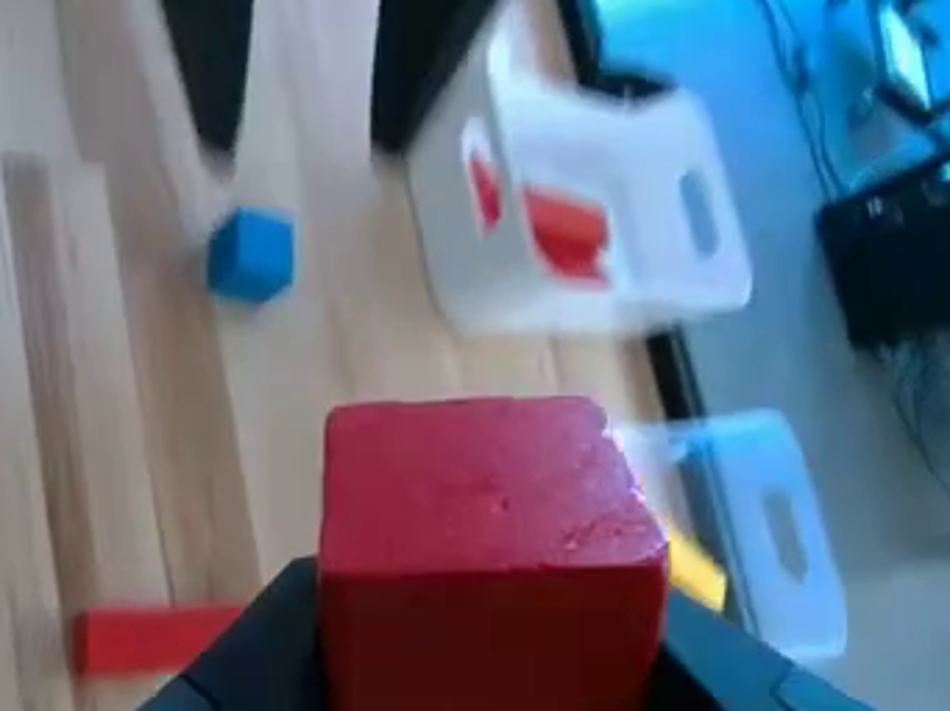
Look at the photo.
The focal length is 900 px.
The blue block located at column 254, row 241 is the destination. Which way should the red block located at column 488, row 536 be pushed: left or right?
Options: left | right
left
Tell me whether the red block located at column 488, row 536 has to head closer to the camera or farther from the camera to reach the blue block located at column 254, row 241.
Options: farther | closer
farther
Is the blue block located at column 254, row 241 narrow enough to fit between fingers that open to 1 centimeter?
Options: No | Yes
No
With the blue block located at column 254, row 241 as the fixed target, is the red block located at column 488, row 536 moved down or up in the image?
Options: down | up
up
